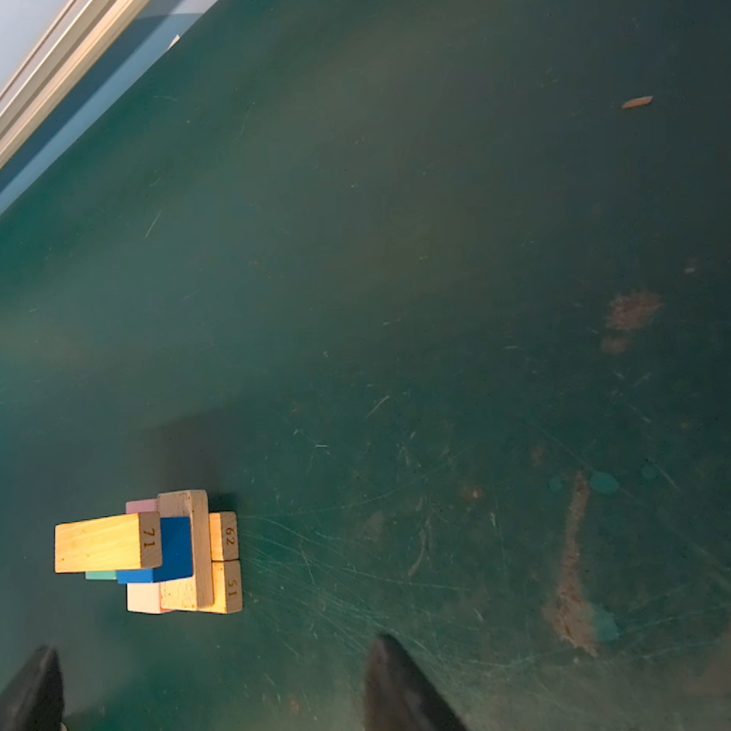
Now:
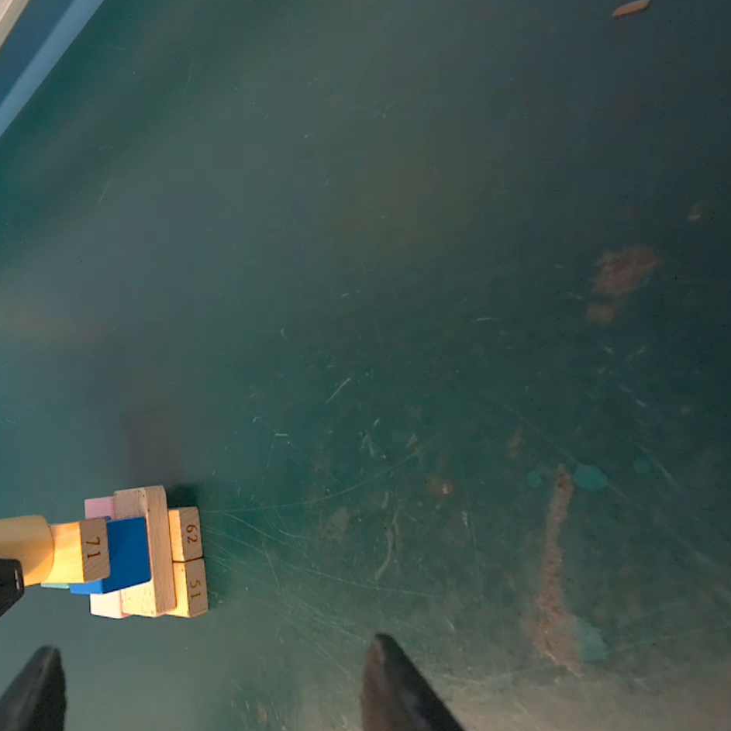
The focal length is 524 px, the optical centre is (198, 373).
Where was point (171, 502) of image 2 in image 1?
[212, 506]
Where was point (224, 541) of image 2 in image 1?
[261, 544]
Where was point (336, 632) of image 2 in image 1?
[370, 626]
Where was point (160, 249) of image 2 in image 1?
[208, 278]
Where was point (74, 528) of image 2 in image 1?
[123, 521]
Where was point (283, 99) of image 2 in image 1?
[332, 154]
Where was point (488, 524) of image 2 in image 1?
[514, 524]
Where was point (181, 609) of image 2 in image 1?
[218, 606]
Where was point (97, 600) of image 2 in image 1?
[136, 594]
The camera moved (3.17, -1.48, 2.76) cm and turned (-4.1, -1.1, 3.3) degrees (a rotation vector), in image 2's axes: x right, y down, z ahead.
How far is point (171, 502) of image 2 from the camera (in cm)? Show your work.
Match in image 1: (212, 506)
Lens distortion: small, but non-square pixels can throw off triangulation
Depth by eye ≈ 29.6 cm
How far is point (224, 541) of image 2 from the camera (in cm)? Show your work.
Match in image 1: (261, 544)
Lens distortion: small, but non-square pixels can throw off triangulation
Depth by eye ≈ 26.7 cm
